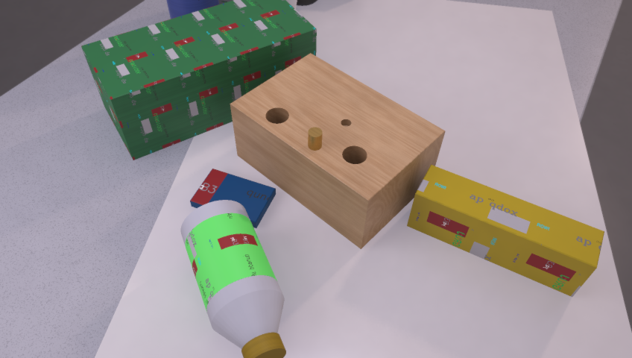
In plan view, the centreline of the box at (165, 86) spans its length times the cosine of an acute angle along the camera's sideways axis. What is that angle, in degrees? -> 32
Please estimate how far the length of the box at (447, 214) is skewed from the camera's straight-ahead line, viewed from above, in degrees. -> 63
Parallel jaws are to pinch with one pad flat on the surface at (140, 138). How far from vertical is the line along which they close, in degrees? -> 90
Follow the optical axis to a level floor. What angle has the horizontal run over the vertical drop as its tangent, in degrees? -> 40
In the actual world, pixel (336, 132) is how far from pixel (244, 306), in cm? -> 18
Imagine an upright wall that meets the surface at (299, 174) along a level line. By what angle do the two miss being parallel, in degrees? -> 0
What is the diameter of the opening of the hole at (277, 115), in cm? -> 2
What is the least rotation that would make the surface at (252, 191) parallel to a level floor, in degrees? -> 0
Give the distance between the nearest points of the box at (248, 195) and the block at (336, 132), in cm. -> 1
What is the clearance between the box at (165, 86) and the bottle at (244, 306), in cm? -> 13
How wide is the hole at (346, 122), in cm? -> 1
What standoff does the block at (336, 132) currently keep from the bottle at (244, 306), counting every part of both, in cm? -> 6
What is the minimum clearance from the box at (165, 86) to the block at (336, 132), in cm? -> 2
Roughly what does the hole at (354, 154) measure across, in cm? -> 2
